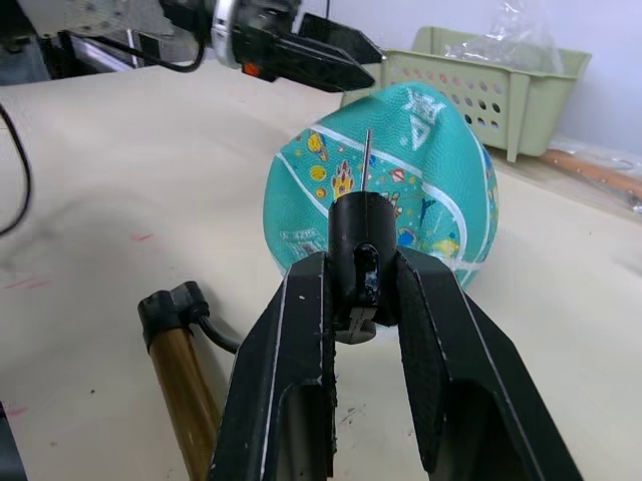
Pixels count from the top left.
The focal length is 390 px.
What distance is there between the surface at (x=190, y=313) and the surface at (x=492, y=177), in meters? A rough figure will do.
Estimated: 0.23 m.

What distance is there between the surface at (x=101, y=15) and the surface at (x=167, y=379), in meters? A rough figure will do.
Estimated: 0.26 m.

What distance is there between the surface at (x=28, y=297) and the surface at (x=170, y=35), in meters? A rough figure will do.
Estimated: 0.23 m.

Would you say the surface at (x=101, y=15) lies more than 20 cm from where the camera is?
yes

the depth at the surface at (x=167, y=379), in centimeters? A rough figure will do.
I'd say 24 cm.

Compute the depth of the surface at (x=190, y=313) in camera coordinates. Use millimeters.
The depth is 284 mm.

